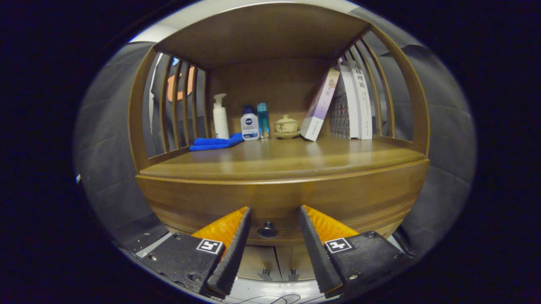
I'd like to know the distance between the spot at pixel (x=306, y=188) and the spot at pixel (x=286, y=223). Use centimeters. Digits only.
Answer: 6.1
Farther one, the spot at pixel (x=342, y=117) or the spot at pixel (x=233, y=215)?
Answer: spot at pixel (x=342, y=117)
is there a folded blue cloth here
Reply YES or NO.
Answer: YES
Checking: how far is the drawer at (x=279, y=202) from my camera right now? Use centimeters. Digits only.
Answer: 14.1
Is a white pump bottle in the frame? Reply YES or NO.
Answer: YES
